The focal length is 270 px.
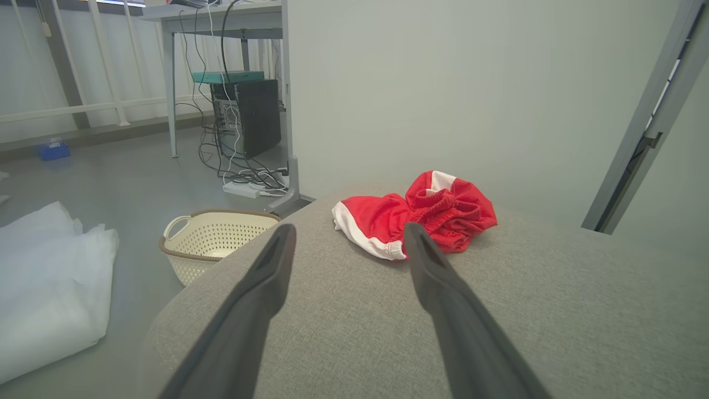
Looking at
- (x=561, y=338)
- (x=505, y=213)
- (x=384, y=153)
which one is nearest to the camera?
(x=561, y=338)

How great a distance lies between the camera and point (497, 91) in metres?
0.65

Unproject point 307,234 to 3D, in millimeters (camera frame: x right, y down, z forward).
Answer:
(-65, 32, 378)

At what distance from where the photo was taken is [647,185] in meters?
0.57

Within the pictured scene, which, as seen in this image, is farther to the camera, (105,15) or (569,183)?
(105,15)

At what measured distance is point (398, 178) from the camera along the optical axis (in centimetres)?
86.1

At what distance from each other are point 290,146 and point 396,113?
0.46 metres

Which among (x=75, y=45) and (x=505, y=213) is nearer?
(x=505, y=213)

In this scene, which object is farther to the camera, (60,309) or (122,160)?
(122,160)

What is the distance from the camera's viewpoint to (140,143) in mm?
1779

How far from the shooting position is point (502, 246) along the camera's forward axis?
1.162 ft

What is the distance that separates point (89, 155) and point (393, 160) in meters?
1.81

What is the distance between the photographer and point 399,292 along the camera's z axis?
11.01 inches

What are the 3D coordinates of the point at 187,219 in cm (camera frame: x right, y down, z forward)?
(-51.6, 2.3, 83.4)

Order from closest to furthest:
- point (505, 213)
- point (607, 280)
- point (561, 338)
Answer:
1. point (561, 338)
2. point (607, 280)
3. point (505, 213)

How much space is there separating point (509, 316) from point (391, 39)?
734 mm

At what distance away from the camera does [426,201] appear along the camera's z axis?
0.35 meters

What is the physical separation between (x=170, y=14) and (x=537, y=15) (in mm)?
1310

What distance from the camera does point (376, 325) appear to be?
0.815 feet

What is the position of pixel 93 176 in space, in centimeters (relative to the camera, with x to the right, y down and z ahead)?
(-132.2, -17.8, 132.5)

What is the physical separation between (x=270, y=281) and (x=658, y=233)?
89.2 centimetres

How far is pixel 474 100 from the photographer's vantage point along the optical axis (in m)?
0.68

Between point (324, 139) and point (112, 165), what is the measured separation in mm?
1328
